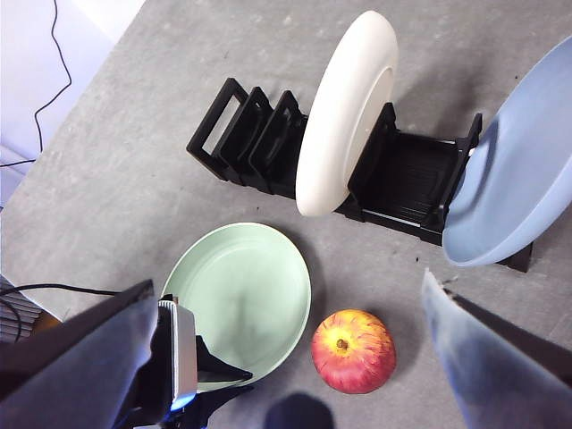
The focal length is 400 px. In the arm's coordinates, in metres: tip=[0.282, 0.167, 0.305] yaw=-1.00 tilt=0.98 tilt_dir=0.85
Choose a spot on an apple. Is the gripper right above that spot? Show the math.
Apple: pixel (353, 351)
Where the gripper would land: (412, 400)
Offset right in the image ≈ -0.037 m
Offset up in the image ≈ 0.032 m
Image right, in the arm's axes = (cos(yaw), sin(yaw)) = (cos(-1.00), sin(-1.00)) = (0.540, -0.841)
Image up, in the arm's axes = (-sin(yaw), cos(yaw)) = (0.841, 0.540)
Move = offset right * image right + offset up * image up = -0.037 * (0.540, -0.841) + 0.032 * (0.841, 0.540) = (0.007, 0.048) m
Goal = tip + move = (0.282, 0.167) + (0.007, 0.048) = (0.289, 0.215) m
Length of the move = sqrt(0.007^2 + 0.048^2) = 0.049 m
Lined up (within 0.02 m)? 0.049 >= 0.02, so no
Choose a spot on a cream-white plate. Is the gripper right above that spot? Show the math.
Cream-white plate: pixel (344, 112)
Where the gripper would land: (412, 400)
Offset right in the image ≈ 0.000 m
Offset up in the image ≈ 0.181 m
Image right, in the arm's axes = (cos(yaw), sin(yaw)) = (cos(-1.00), sin(-1.00)) = (0.540, -0.841)
Image up, in the arm's axes = (-sin(yaw), cos(yaw)) = (0.841, 0.540)
Move = offset right * image right + offset up * image up = 0.000 * (0.540, -0.841) + 0.181 * (0.841, 0.540) = (0.152, 0.098) m
Goal = tip + move = (0.282, 0.167) + (0.152, 0.098) = (0.434, 0.265) m
Length of the move = sqrt(0.152^2 + 0.098^2) = 0.181 m
Lined up (within 0.02 m)? 0.181 >= 0.02, so no
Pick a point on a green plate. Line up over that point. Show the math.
Green plate: pixel (241, 290)
Where the gripper would land: (412, 400)
Offset right in the image ≈ -0.179 m
Offset up in the image ≈ 0.122 m
Image right, in the arm's axes = (cos(yaw), sin(yaw)) = (cos(-1.00), sin(-1.00)) = (0.540, -0.841)
Image up, in the arm's axes = (-sin(yaw), cos(yaw)) = (0.841, 0.540)
Move = offset right * image right + offset up * image up = -0.179 * (0.540, -0.841) + 0.122 * (0.841, 0.540) = (0.006, 0.216) m
Goal = tip + move = (0.282, 0.167) + (0.006, 0.216) = (0.288, 0.383) m
Length of the move = sqrt(0.006^2 + 0.216^2) = 0.216 m
Lined up already (within 0.02 m)? 0.216 >= 0.02, so no
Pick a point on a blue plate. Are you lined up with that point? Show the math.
Blue plate: pixel (518, 161)
Where the gripper would land: (412, 400)
Offset right in the image ≈ 0.127 m
Offset up in the image ≈ 0.179 m
Image right, in the arm's axes = (cos(yaw), sin(yaw)) = (cos(-1.00), sin(-1.00)) = (0.540, -0.841)
Image up, in the arm's axes = (-sin(yaw), cos(yaw)) = (0.841, 0.540)
Move = offset right * image right + offset up * image up = 0.127 * (0.540, -0.841) + 0.179 * (0.841, 0.540) = (0.219, -0.010) m
Goal = tip + move = (0.282, 0.167) + (0.219, -0.010) = (0.501, 0.157) m
Length of the move = sqrt(0.219^2 + (-0.010)^2) = 0.219 m
Lined up (within 0.02 m)? 0.219 >= 0.02, so no
